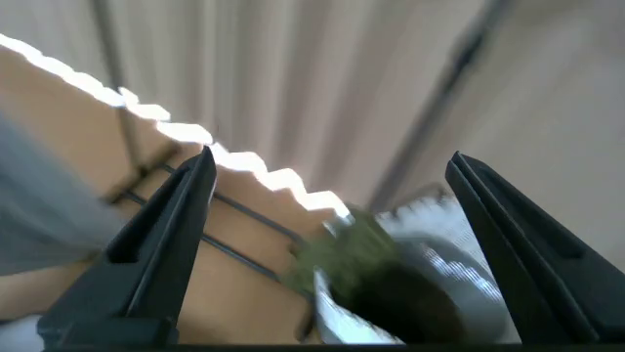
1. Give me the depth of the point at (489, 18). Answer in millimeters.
645
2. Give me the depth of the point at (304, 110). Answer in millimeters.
953
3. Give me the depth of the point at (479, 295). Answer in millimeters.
794
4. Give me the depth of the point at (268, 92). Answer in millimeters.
941
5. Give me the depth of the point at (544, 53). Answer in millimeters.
675
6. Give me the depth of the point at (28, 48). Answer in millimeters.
1146
